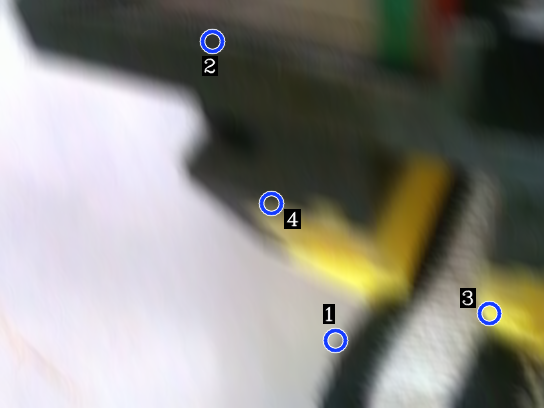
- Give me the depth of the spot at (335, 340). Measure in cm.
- 14.7cm
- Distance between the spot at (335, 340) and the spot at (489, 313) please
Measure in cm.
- 5.6cm
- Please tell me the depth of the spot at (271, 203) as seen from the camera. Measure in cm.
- 8.6cm
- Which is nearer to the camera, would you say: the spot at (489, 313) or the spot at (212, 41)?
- The spot at (212, 41)
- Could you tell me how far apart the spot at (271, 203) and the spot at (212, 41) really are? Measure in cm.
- 2.8cm
